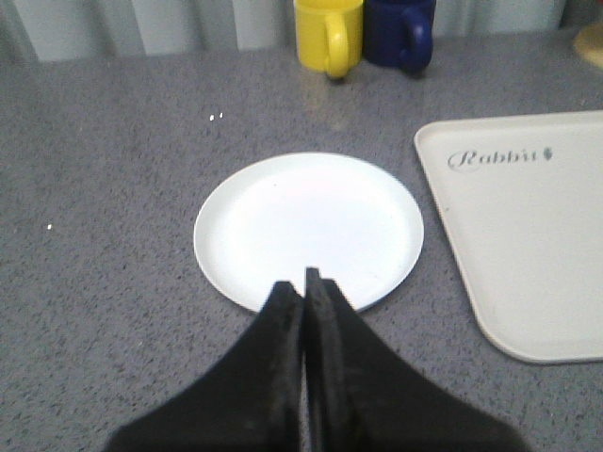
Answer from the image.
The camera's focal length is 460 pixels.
how far point (519,414) from point (87,17)
[A] 27.4 inches
[B] 13.6 inches
[C] 55.0 inches
[D] 6.8 inches
A
how far point (194,355) from point (301,261)
[A] 4.2 inches
[B] 2.3 inches
A
how far point (189,250) from point (443,330)
[A] 52.0 inches
[B] 8.2 inches
[C] 15.2 inches
[D] 28.1 inches
B
What's the depth of point (164,285) in this frame?
[A] 8.1 inches
[B] 14.2 inches
[C] 25.0 inches
[D] 4.6 inches
B
distance camera point (519,414)
[A] 10.8 inches
[B] 6.2 inches
[C] 3.6 inches
A
Estimate the distance from the camera to point (189,250).
[A] 7.1 inches
[B] 15.2 inches
B
Estimate depth: point (301,261).
[A] 14.4 inches
[B] 4.5 inches
[C] 8.0 inches
A
What's the z-distance of point (194,355) from the camera?
[A] 12.4 inches
[B] 20.0 inches
A
